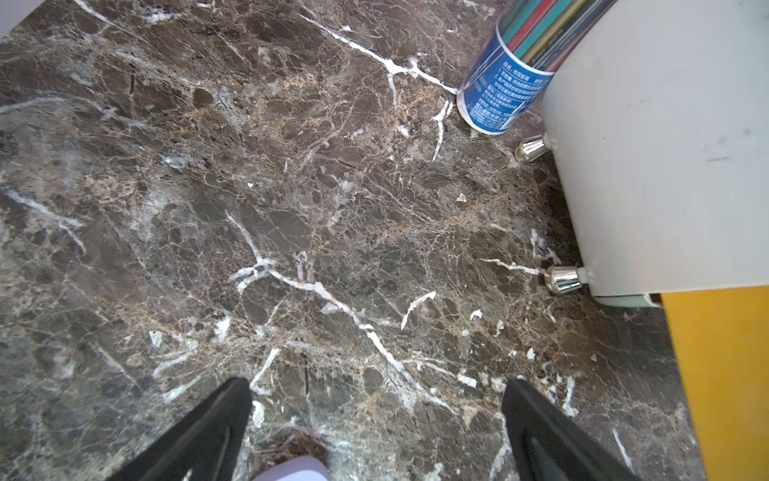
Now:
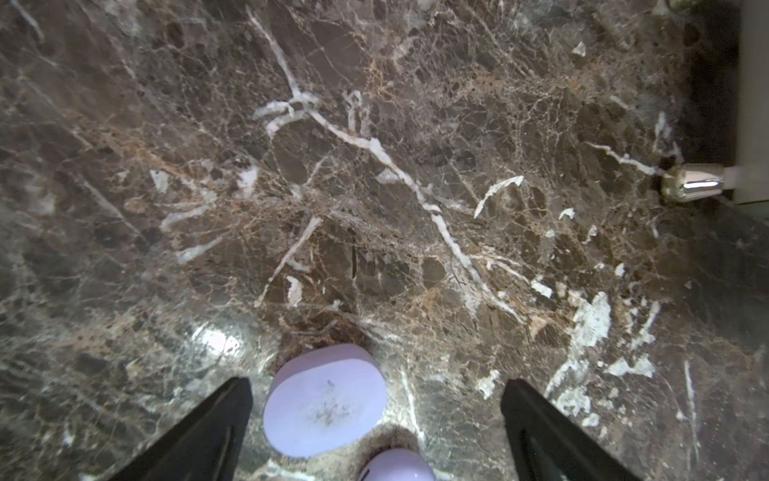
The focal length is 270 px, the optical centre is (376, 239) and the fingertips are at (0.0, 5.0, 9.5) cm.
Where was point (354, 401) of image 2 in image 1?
out of view
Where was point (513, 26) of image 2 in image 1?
[411, 191]
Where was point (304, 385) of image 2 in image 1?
out of view
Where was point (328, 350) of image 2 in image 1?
[286, 465]
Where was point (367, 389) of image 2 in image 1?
out of view
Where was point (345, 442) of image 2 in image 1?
out of view
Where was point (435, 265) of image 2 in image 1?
[374, 373]
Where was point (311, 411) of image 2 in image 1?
out of view
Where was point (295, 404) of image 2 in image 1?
out of view
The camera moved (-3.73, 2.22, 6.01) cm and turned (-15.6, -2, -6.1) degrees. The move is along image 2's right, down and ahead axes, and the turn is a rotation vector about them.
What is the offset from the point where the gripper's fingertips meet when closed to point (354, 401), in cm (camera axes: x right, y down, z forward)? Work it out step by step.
Same point in image 1: out of view, so can't triangulate
Depth by eye ≈ 13.0 cm
Right of the camera ≈ -1.0 cm
Down from the camera ≈ 7.3 cm
Offset = (right, down, depth) - fingertips = (-1.0, 7.3, 13.0) - (0.0, 5.0, 9.5) = (-1.0, 2.3, 3.5) cm
Between the fingers? no
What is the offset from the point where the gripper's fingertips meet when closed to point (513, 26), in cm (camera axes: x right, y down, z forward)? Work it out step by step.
Same point in image 1: (411, 191)
Lens distortion: small, but non-square pixels can throw off triangulation
Depth by eye ≈ 16.8 cm
Right of the camera ≈ 8.6 cm
Down from the camera ≈ -12.5 cm
Offset = (right, down, depth) - fingertips = (8.6, -12.5, 16.8) - (0.0, 5.0, 9.5) = (8.6, -17.5, 7.3) cm
Between the fingers? no
